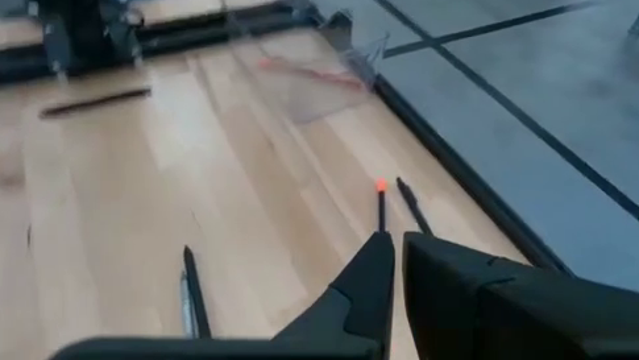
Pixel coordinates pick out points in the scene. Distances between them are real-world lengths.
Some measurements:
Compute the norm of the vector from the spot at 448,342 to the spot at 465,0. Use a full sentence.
The spot at 465,0 lies at a distance from the spot at 448,342 of about 123.0 inches.
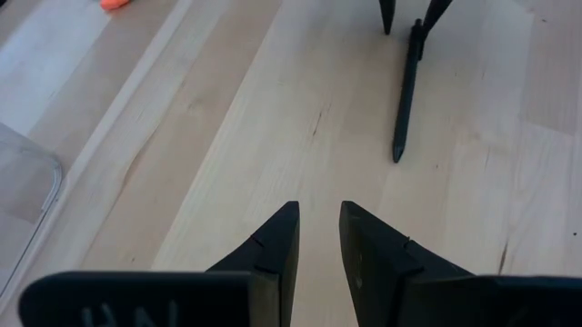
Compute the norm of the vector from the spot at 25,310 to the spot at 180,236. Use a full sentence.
The spot at 180,236 lies at a distance from the spot at 25,310 of about 7.4 inches.
